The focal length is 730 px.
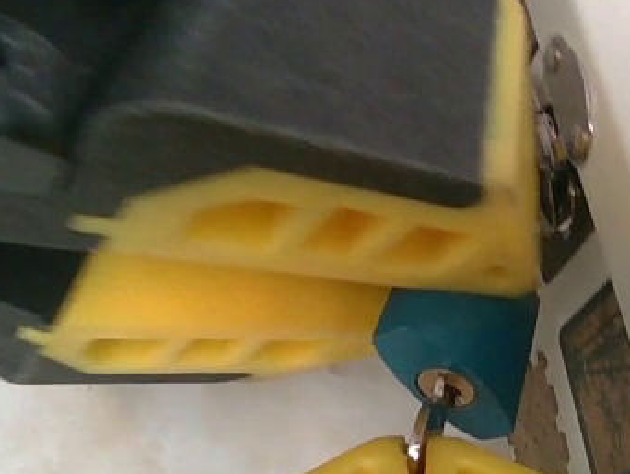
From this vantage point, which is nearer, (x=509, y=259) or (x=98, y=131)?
(x=98, y=131)

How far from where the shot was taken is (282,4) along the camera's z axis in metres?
0.07

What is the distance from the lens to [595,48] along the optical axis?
0.10 meters

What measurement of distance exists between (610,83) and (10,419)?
128 mm

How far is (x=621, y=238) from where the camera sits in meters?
0.09

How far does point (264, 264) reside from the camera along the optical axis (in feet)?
0.26

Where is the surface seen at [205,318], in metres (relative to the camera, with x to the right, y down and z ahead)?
(-0.014, 0.010, 0.095)

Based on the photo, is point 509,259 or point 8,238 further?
point 509,259

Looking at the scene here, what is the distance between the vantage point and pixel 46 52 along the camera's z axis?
0.06m

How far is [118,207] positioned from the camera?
0.06 meters

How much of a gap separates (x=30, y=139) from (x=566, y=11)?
8.1cm

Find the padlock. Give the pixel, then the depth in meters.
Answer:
[454,336], 0.099 meters

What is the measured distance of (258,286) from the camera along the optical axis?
100mm

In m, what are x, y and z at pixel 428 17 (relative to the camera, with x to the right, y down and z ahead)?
(0.012, -0.024, 0.077)

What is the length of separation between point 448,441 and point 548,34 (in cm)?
6.3

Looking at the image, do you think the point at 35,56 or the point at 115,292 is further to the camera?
the point at 115,292

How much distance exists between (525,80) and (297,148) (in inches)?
1.47

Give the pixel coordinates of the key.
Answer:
(424, 425)

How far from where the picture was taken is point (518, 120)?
0.08 metres
